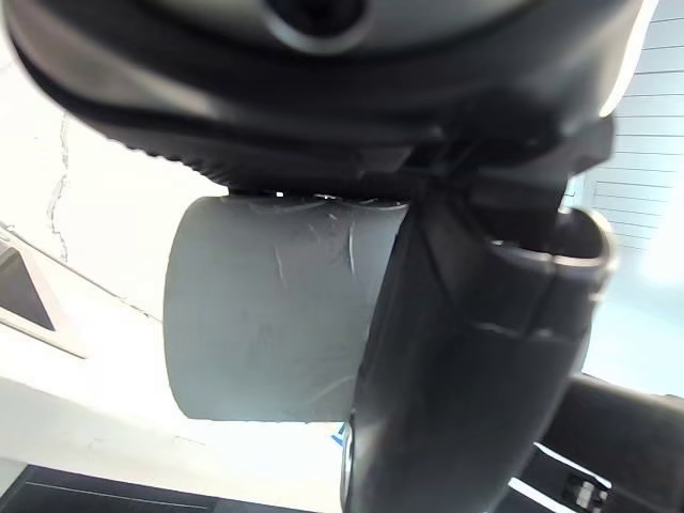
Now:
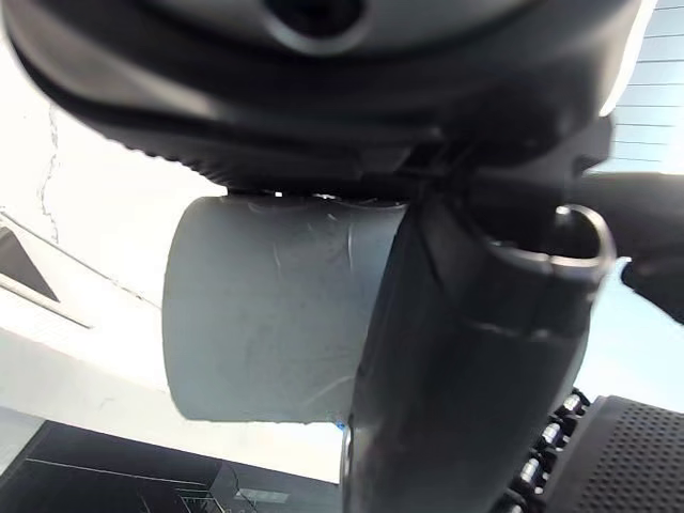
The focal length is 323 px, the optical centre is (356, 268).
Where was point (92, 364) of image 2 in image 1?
[78, 403]
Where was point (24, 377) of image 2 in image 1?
[4, 419]
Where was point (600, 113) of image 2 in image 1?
on the gripper
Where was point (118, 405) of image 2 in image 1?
[107, 446]
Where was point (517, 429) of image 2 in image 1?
on the gripper
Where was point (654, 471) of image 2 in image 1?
out of view
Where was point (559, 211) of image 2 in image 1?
on the gripper
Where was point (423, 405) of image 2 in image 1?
on the gripper
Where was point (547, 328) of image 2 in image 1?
on the gripper
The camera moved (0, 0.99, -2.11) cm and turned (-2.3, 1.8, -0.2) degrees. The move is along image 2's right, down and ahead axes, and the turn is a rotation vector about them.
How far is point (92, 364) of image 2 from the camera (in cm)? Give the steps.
In image 1: (78, 403)
Lens distortion: small
Corrected for the turn = (78, 403) rotated by (2.3, -1.8, 0.2) degrees = (64, 391)
Parallax in x = 64 - 92 = -28 px
Pixels from centre = 64 - 356 = -292 px
Depth = (focal length * move right - pixels from centre * move ahead) / parallax = (323 * 0 - (-292) * (-2.11)) / (-28) = (0 - 616.12) / (-28) = -616.12 / (-28) = 22.0 cm
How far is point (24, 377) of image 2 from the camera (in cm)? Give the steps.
In image 1: (4, 419)
Lens distortion: too large to triangulate
Depth by eye: about 18.9 cm
